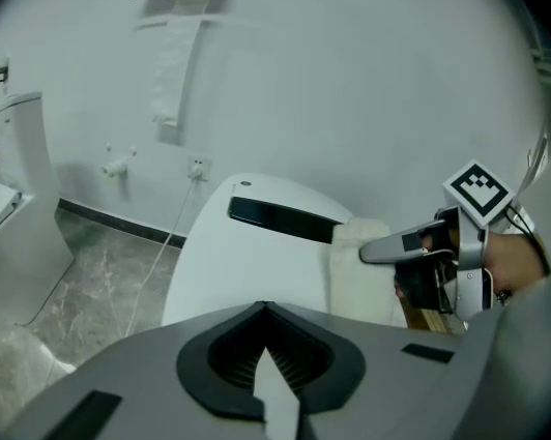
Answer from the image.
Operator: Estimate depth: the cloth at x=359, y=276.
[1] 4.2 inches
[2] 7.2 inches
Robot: [2] 7.2 inches
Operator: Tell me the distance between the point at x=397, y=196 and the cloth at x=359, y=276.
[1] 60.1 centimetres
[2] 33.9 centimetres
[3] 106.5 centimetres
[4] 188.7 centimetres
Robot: [1] 60.1 centimetres
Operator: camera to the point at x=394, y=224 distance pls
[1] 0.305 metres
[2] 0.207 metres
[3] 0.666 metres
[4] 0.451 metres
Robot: [3] 0.666 metres
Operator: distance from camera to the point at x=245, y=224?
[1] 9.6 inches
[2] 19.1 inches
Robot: [1] 9.6 inches
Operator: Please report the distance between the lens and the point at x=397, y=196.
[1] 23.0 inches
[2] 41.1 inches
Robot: [1] 23.0 inches
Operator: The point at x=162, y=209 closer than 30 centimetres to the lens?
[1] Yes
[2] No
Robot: [2] No
